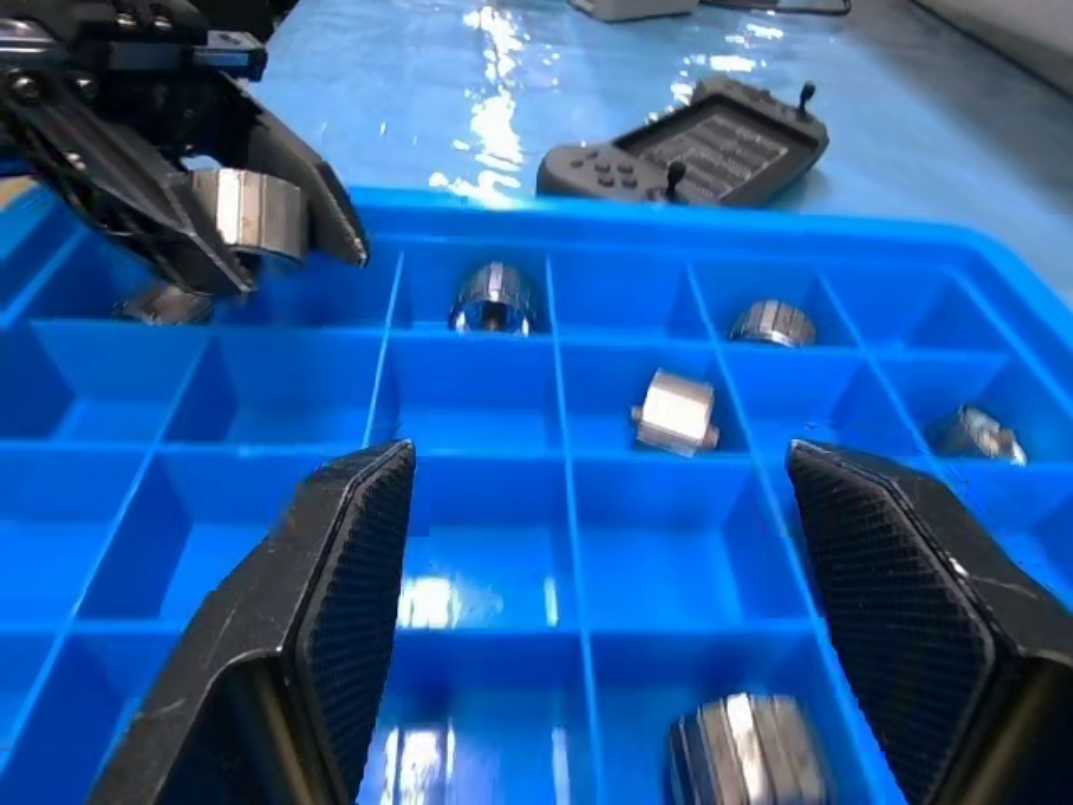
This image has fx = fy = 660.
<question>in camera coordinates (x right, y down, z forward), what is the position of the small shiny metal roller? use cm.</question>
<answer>7.8, -2.7, 21.3</answer>
